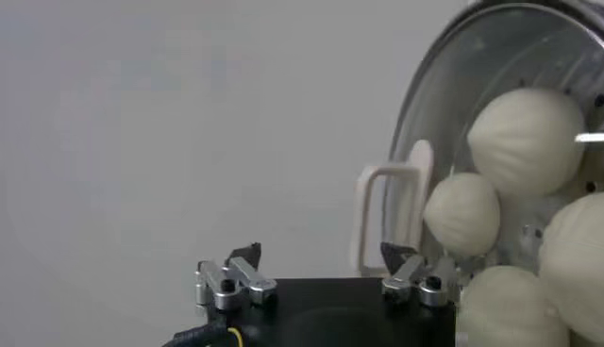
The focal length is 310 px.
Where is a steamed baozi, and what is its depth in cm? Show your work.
Pixel: (525, 150)
Edge pixels: (525, 89), (525, 195)
Size in pixels = 195 - 89 = 106 px
True size ~ 7.2 cm
Distance = focal length * true size / size in pixels = 310 * 7.2 / 106 = 21.1 cm
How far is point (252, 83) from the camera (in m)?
0.50
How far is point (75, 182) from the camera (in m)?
0.51
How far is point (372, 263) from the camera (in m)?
0.52
